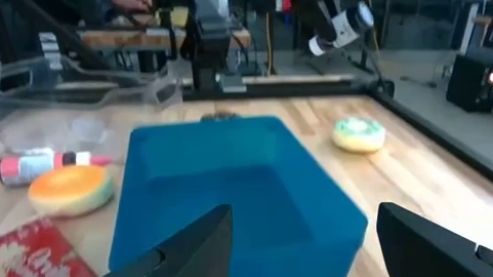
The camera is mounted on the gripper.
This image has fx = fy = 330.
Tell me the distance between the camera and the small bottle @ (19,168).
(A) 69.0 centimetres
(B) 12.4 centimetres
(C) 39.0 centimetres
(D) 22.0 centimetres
C
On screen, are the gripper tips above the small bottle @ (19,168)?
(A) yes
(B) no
B
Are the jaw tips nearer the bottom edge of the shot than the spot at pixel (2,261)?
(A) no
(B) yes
A
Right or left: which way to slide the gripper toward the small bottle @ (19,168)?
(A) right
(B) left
B
